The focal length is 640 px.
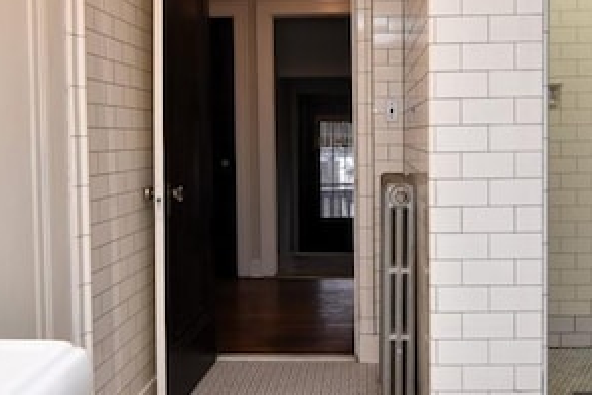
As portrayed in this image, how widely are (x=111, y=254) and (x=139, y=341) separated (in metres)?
0.50

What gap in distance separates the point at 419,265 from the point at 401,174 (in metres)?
0.65

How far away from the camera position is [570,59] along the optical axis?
3.15 m

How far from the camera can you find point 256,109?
5.39 metres

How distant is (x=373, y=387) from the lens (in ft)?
9.93

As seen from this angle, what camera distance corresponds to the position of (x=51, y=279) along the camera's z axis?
6.50 ft

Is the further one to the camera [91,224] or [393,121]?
[393,121]

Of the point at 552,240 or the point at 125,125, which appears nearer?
the point at 125,125

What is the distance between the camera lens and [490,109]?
1.88 m

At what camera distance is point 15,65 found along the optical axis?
1803 mm

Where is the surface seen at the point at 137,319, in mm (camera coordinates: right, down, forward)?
(-634, 491, 2697)

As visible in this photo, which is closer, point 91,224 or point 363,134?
point 91,224

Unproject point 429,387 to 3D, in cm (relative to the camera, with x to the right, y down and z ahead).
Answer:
(43, 60, 202)

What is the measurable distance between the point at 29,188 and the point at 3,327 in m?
0.38

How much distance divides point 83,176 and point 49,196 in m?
0.18

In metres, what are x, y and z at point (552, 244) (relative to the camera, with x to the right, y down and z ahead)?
(1.34, 0.24, 3.25)

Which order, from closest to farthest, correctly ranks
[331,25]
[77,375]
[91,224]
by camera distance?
[77,375] → [91,224] → [331,25]

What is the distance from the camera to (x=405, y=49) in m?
2.89

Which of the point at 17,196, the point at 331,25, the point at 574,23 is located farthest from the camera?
the point at 331,25

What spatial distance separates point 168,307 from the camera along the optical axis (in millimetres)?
2640

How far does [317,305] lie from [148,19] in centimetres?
247

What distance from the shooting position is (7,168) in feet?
5.83

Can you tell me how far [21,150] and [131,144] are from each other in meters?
0.78
